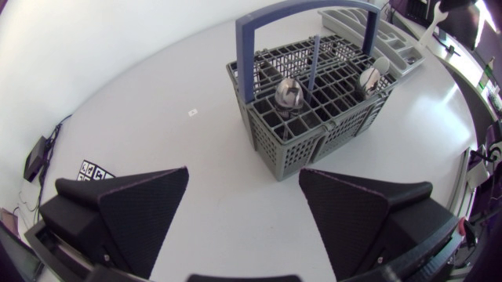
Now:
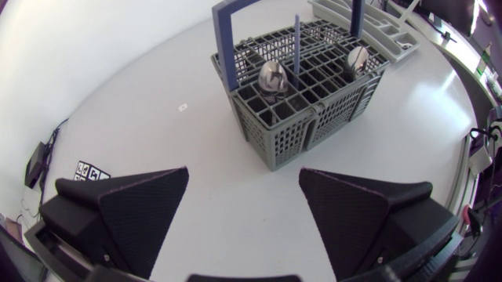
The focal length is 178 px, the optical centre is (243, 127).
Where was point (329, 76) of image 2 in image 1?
[341, 94]
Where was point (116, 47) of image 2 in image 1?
[125, 45]
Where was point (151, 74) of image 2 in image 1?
[160, 76]
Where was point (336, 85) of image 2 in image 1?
[347, 104]
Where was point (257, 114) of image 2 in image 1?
[272, 129]
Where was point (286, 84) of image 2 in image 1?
[301, 102]
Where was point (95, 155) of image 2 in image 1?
[99, 154]
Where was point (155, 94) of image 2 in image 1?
[164, 96]
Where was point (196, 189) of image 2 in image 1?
[203, 195]
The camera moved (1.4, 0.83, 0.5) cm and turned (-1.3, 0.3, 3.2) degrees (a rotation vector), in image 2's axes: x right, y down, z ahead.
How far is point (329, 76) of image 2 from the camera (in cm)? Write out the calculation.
Match in image 1: (341, 94)
Lens distortion: too large to triangulate
Depth by eye ≈ 17.7 cm
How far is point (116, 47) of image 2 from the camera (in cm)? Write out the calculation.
Match in image 1: (125, 45)
Lens distortion: too large to triangulate
Depth by eye ≈ 46.0 cm
